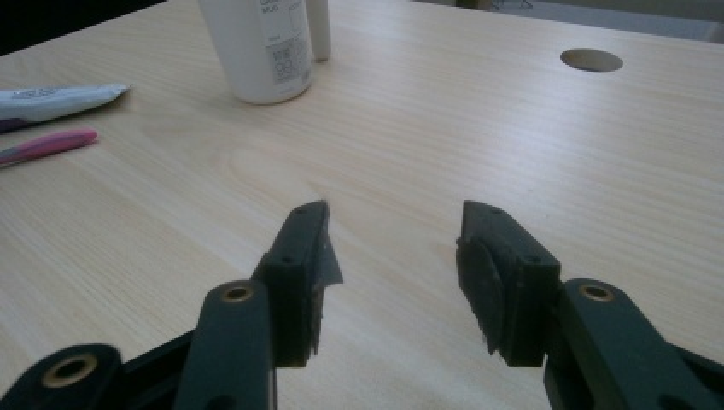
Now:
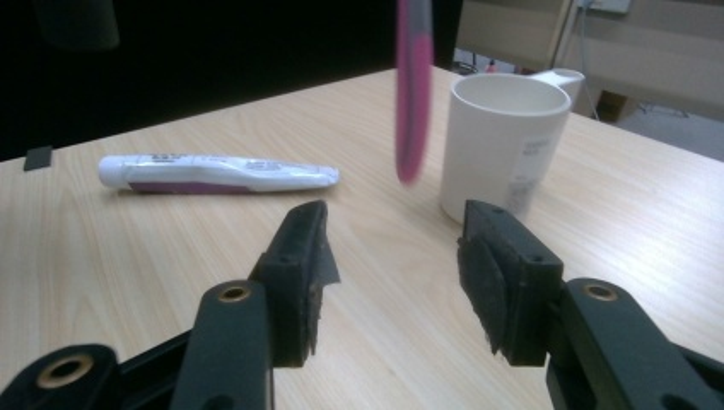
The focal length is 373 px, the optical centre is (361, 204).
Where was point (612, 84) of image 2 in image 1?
out of view
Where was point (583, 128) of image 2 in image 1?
[382, 7]
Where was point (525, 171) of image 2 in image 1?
[273, 31]
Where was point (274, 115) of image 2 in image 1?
[63, 52]
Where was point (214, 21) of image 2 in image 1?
out of view
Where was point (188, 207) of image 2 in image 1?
out of view
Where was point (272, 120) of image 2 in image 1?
[61, 57]
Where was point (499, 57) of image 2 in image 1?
out of view
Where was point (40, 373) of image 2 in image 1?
on the gripper
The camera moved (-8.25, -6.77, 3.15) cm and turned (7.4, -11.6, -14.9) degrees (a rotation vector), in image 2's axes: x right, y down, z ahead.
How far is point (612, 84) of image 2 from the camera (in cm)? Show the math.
In image 1: out of view, so can't triangulate
Depth: about 139.9 cm
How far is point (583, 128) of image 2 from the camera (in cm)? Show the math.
In image 1: (382, 7)
Lens distortion: small
Without the rotation = (382, 7) rotated by (-7.4, 11.6, 14.9) degrees = (500, 79)
Parallax in x = 500 - 583 = -83 px
Pixels from centre = 500 - 361 = 139 px
Depth = (focal length * move right - pixels from centre * move ahead) / parallax = (373 * (-8.25) - 139 * 3.15) / (-83) = (-3077.25 - 437.85) / (-83) = -3515.1 / (-83) = 42.4 cm
